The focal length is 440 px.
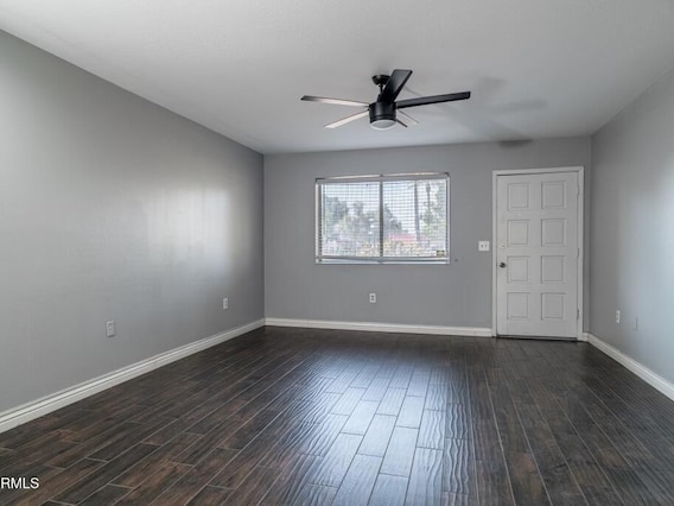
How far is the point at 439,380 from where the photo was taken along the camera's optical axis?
3.75m

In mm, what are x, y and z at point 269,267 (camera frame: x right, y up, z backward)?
(-967, -213, -6323)

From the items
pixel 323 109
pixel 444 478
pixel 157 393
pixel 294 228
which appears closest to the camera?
pixel 444 478

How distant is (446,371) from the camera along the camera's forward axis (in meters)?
4.03

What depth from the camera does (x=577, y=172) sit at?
17.6 ft

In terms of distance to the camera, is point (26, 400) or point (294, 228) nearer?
point (26, 400)

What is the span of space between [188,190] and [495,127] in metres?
3.42

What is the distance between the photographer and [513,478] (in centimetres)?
218

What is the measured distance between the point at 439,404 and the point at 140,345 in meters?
2.61

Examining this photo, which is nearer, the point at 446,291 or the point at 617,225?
the point at 617,225

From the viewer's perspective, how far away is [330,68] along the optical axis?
130 inches

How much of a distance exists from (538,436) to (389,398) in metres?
1.05

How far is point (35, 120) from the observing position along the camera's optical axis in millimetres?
2949

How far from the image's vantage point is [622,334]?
433 cm

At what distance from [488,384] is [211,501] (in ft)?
8.19

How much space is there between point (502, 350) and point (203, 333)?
3.30 metres

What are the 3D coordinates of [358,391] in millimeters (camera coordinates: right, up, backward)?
(173, -1094, -3487)

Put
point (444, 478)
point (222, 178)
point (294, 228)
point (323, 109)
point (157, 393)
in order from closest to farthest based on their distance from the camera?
point (444, 478)
point (157, 393)
point (323, 109)
point (222, 178)
point (294, 228)

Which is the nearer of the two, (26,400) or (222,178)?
(26,400)

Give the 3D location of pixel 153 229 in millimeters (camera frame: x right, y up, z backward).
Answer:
(-1712, 216, -4082)

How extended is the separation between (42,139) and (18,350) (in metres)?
1.42

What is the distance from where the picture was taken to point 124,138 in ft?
12.3

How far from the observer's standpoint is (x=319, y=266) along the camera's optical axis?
6165 mm
